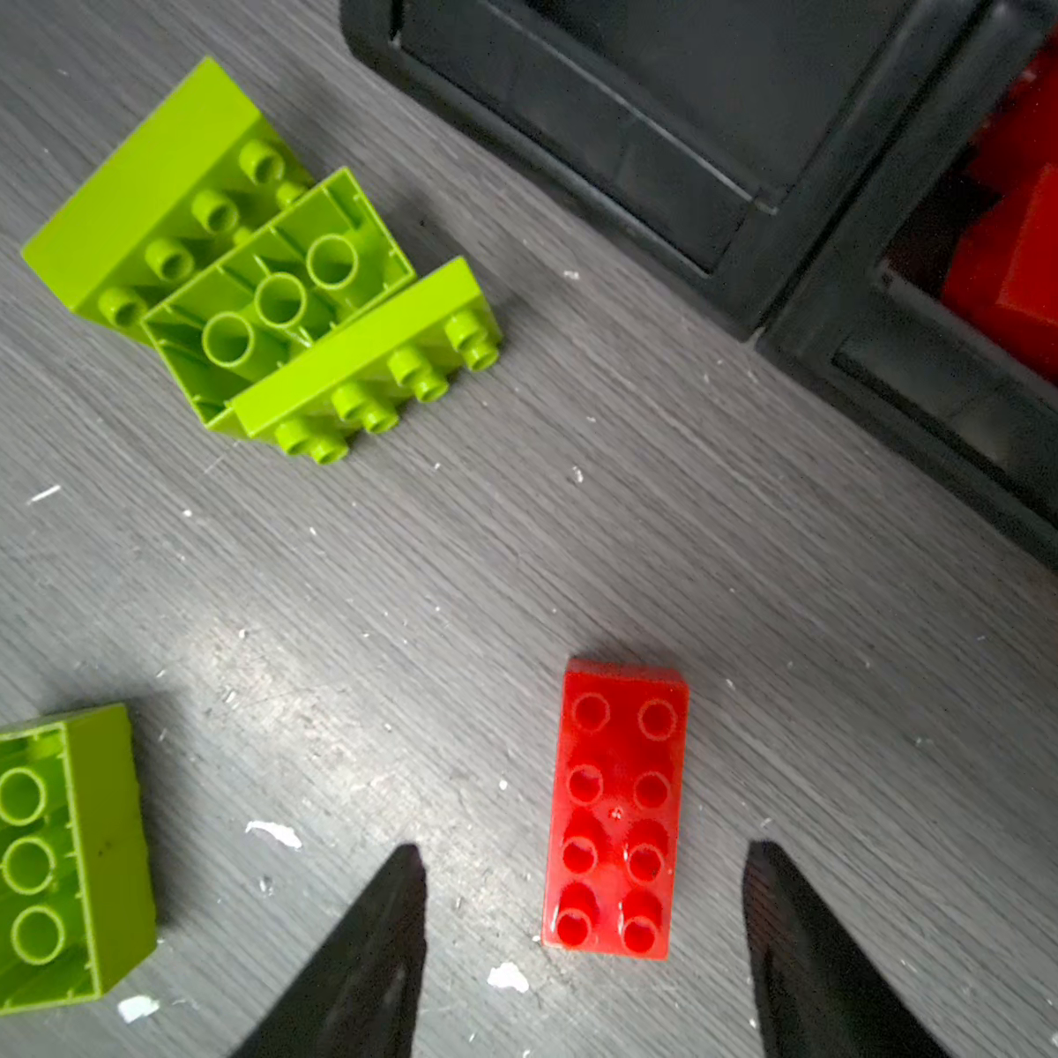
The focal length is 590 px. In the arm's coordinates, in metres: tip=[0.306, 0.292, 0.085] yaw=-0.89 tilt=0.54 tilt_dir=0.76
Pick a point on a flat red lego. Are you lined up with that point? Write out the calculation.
Flat red lego: at (615, 806)
Spot straight below the gripper: (615, 772)
Gap right in the image ≈ 0.000 m
Gap up in the image ≈ -0.008 m
Image right, in the arm's axes = (cos(yaw), sin(yaw)) = (cos(-0.89), sin(-0.89)) = (0.629, -0.777)
Image up, in the arm's axes = (-sin(yaw), cos(yaw)) = (0.777, 0.629)
Move = gap right × image right + gap up × image up = 0.000 × (0.629, -0.777) + (-0.008) × (0.777, 0.629) = (-0.006, -0.005) m
New position = tip + move = (0.306, 0.292) + (-0.006, -0.005) = (0.300, 0.287) m
Length of the move = √((-0.006)² + (-0.005)²) = 0.008 m
Lined up (within 0.02 m)? 0.008 < 0.02, so yes
